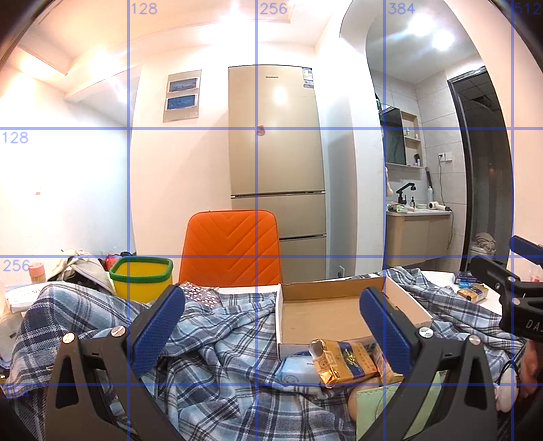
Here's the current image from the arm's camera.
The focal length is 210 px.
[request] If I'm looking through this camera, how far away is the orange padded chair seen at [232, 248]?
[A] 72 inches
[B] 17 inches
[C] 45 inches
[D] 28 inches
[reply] [D] 28 inches
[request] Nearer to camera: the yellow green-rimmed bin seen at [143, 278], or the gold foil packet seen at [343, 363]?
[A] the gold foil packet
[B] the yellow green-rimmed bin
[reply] [A] the gold foil packet
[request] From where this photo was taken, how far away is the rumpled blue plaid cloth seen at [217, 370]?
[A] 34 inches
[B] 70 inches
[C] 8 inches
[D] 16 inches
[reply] [C] 8 inches
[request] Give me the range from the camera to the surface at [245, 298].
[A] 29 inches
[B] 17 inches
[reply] [B] 17 inches
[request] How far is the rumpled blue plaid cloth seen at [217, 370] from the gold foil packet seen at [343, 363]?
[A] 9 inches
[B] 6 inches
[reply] [B] 6 inches
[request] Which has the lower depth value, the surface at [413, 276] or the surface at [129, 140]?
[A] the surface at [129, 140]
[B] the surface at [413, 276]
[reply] [B] the surface at [413, 276]
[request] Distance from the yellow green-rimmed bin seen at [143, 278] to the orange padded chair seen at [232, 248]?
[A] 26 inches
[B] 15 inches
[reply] [B] 15 inches
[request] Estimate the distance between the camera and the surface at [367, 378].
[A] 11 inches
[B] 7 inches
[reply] [B] 7 inches
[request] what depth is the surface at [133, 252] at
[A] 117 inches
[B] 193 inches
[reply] [A] 117 inches
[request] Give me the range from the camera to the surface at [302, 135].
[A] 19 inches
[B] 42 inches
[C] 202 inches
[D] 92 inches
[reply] [B] 42 inches
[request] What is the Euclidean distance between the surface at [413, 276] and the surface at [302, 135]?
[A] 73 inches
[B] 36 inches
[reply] [B] 36 inches
